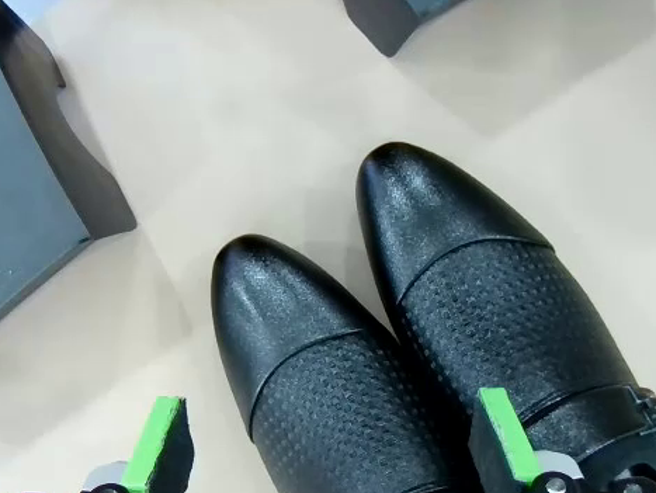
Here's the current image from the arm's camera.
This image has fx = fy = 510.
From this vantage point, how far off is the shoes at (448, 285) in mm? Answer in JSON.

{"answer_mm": 200}

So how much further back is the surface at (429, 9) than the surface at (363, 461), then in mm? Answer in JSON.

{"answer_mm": 35}

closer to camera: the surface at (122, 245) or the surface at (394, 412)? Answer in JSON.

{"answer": "surface at (394, 412)"}

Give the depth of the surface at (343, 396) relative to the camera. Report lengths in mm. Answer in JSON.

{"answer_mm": 191}

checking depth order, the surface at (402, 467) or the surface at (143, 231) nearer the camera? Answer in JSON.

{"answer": "surface at (402, 467)"}

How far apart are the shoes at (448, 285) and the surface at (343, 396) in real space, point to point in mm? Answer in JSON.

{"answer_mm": 61}

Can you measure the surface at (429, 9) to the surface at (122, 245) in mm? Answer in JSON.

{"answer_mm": 202}

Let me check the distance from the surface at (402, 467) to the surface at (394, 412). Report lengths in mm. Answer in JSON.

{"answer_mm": 22}

